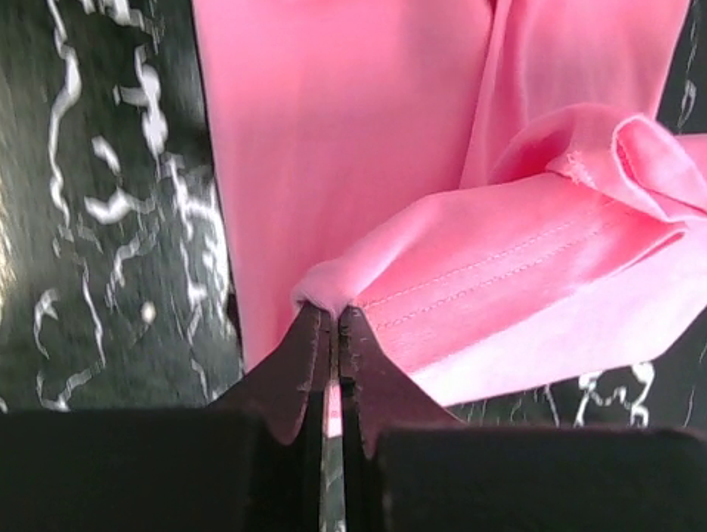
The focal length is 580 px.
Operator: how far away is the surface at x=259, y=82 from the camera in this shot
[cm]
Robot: approx. 20.7 centimeters
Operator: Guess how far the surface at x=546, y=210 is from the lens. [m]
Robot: approx. 0.168 meters
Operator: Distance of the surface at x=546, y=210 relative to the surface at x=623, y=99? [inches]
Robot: approx. 5.4 inches
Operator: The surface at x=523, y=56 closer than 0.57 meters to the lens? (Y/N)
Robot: Y
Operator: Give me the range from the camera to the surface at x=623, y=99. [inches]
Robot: approx. 10.5 inches
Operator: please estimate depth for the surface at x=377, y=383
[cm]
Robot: approx. 9.3 centimeters
